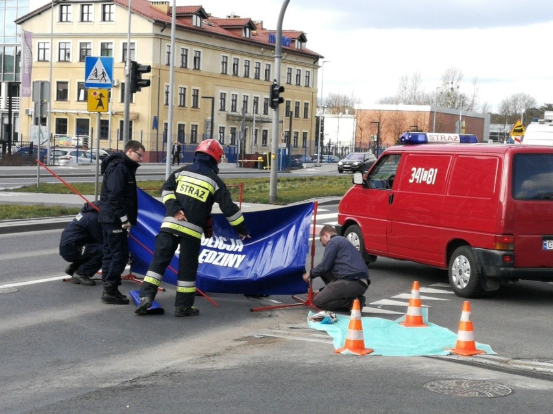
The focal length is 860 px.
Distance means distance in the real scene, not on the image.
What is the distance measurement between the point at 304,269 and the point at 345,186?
2682cm

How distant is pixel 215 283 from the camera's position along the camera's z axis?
34.1 ft

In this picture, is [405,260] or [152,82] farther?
[152,82]

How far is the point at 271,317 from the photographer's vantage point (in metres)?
9.60

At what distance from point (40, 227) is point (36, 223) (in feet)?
0.39

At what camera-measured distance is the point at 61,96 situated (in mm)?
73875

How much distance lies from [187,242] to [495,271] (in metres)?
4.00

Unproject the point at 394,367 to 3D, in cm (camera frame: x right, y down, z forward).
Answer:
(99, 135, 727)

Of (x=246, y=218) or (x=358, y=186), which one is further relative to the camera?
(x=358, y=186)

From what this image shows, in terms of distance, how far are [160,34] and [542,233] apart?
62691mm

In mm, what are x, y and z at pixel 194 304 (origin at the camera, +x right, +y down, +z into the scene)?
(-958, 1143, 10086)

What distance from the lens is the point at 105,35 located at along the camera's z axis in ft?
236

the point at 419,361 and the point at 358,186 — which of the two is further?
the point at 358,186

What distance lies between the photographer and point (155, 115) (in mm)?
71188

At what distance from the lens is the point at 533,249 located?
10891 mm

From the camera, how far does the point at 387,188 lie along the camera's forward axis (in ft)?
42.5

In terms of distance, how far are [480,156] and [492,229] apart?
1017mm

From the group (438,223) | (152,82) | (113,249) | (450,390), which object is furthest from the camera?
(152,82)

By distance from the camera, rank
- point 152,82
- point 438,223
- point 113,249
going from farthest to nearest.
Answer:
point 152,82 → point 438,223 → point 113,249

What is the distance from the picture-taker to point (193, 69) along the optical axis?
76000mm

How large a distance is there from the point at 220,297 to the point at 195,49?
67283 mm

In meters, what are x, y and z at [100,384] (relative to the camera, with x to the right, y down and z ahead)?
(-1.32, 1.33, 6.48)

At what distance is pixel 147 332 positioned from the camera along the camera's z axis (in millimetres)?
8500
